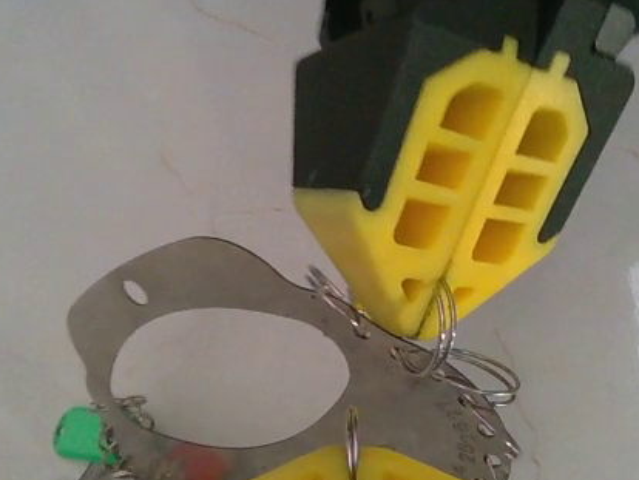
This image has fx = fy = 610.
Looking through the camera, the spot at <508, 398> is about 0.25 m away.
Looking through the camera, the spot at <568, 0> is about 0.11 m away.
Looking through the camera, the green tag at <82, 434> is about 0.27 m away.
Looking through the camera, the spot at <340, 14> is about 0.15 m away.
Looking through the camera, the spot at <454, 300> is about 0.13 m away.
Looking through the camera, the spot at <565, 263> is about 0.28 m away.
